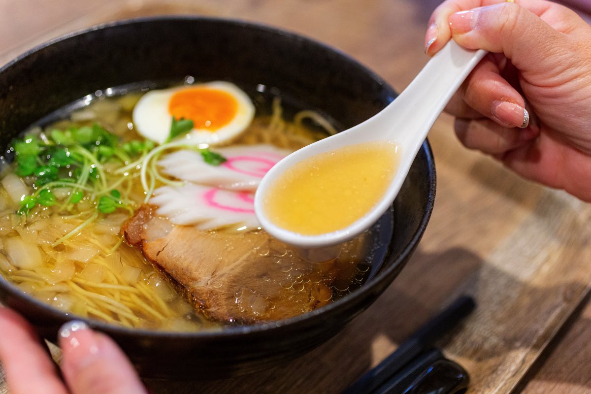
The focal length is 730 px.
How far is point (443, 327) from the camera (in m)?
0.272
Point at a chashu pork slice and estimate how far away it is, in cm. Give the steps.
Position in the image: (238, 269)
Opposite edges: (128, 242), (349, 279)
Apparent size = √((349 - 128)² + (279 - 242)²) = 224 px
Real size ≈ 8.2 cm
Distance from the camera = focal length · real size / apparent size = 730 · 8.2 / 224 = 26.7 cm
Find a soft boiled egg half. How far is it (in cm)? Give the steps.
Position in the image: (197, 107)
Opposite edges: (133, 115), (253, 109)
Apparent size = √((253 - 133)² + (115 - 109)²) = 120 px
Real size ≈ 5.5 cm
Distance from the camera = focal length · real size / apparent size = 730 · 5.5 / 120 = 33.5 cm
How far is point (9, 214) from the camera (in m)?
0.276
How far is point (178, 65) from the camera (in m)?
0.348
